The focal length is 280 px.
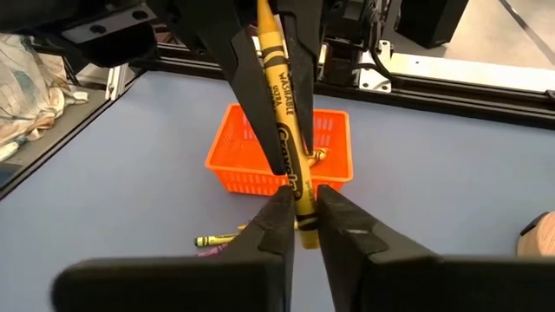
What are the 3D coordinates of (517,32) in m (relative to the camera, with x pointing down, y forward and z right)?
(-0.973, 2.234, 1.928)

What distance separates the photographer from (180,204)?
32.8 cm

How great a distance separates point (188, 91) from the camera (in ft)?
1.632

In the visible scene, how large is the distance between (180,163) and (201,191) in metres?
0.061

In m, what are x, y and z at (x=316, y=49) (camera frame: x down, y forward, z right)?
(-0.037, 0.100, 0.014)

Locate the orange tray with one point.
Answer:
(234, 165)

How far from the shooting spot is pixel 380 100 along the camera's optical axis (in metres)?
0.462

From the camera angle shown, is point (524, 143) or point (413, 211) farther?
point (524, 143)

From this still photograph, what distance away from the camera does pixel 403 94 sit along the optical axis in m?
0.457

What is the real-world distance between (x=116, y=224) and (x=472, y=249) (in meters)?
0.377

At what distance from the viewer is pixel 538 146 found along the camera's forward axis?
1.276 feet

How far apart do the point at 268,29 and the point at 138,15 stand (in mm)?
67

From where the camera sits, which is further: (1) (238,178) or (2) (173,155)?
(2) (173,155)

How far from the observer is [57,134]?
1.371ft

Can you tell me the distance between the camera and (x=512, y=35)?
2184 mm

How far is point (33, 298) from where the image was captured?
0.845 feet

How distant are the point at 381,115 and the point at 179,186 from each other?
12.47 inches
